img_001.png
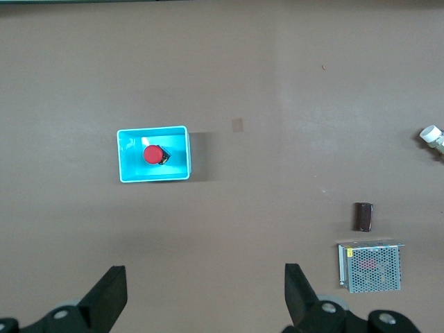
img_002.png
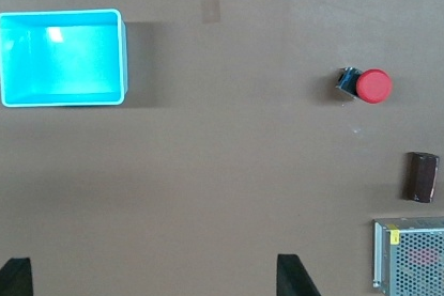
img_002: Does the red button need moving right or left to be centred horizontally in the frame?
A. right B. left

B. left

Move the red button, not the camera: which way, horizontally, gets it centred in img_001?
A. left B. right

B. right

